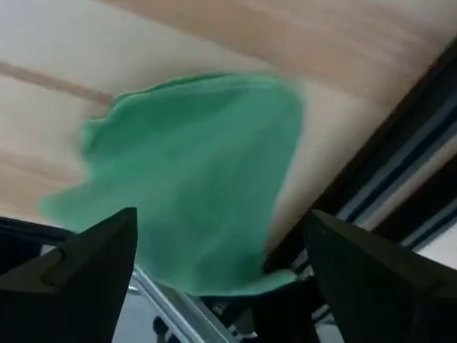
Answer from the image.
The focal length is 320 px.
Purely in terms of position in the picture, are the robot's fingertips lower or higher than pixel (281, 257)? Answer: In the picture, the robot's fingertips appear higher than pixel (281, 257).
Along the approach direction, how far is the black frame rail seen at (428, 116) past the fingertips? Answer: Still 4.9 centimetres.
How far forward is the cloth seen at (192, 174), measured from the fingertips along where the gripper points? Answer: Approx. 6.2 centimetres.
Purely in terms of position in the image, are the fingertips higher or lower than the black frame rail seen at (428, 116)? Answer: The fingertips are lower in the image.
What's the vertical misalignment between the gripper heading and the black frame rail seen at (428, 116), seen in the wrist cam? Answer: Approximately 2.6 centimetres up.
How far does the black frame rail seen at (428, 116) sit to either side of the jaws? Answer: Roughly 9.8 centimetres to the right for the black frame rail seen at (428, 116).
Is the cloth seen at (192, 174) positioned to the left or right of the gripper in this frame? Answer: Pretty sure it's left.
